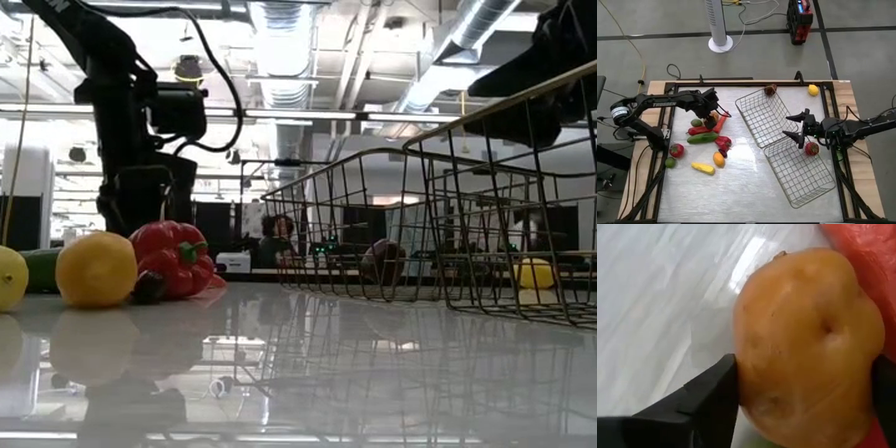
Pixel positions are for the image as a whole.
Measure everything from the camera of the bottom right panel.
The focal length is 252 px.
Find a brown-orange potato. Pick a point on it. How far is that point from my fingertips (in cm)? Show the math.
Where the fingertips would meet: at (804, 368), depth ≈ 11.0 cm
Brown-orange potato: at (801, 344), depth ≈ 8.7 cm
Ahead = object depth − fingertip depth = 8.7 − 11.0 = -2.3 cm
Right of the fingertips ≈ -0.3 cm
Down from the fingertips ≈ -1.2 cm
Distance = √(ahead² + right² + down²) = √((-2.3)² + (-0.3)² + (-1.2)²) = 2.6 cm
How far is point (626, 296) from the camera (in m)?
0.138
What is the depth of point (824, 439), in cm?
9.5
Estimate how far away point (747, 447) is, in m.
0.127
